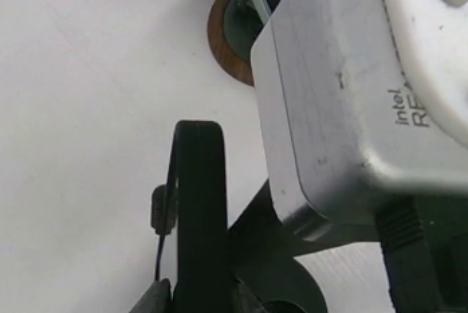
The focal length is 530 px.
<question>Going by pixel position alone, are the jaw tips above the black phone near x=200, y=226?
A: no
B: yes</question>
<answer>A</answer>
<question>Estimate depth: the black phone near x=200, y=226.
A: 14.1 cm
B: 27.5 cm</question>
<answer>A</answer>
